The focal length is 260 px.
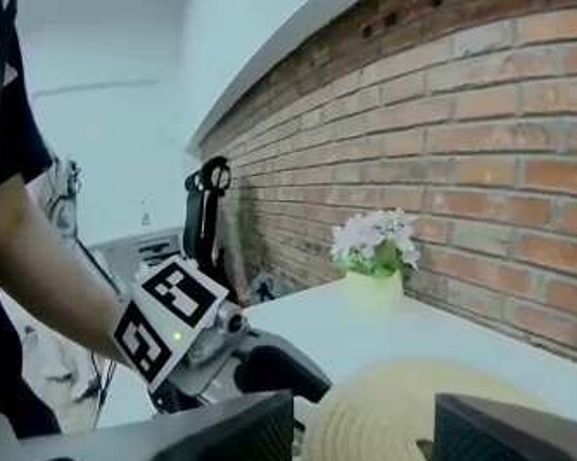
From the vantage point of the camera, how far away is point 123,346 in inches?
7.65

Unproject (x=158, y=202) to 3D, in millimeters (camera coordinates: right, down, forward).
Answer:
(-1042, -231, 2080)

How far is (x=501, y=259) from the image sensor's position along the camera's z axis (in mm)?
342

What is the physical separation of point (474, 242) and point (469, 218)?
0.046 m

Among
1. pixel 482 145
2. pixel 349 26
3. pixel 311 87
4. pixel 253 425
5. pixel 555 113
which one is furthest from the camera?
pixel 311 87

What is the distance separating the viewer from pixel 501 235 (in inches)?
13.43

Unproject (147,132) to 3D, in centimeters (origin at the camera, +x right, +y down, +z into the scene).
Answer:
(-117.2, -81.2, 209.0)

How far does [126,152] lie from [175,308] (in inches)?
88.74

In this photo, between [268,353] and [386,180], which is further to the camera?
[386,180]

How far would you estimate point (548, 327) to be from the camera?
0.870 ft

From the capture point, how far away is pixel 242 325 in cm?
24.6

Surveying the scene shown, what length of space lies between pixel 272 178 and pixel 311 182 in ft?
1.039

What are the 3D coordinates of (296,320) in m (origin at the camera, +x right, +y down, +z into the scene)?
(0.011, 0.175, 0.493)

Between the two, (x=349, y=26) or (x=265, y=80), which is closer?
(x=349, y=26)

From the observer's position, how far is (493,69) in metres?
0.317

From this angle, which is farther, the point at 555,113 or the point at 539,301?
the point at 539,301

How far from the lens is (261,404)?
3.12 inches

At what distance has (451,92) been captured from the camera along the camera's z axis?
394mm

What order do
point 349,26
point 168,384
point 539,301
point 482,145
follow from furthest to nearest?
point 349,26, point 482,145, point 539,301, point 168,384

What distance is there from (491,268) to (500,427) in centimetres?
43.4

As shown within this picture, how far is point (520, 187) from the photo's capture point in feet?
1.002

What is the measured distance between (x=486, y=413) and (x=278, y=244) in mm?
1126

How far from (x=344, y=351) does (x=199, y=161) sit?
227.0cm
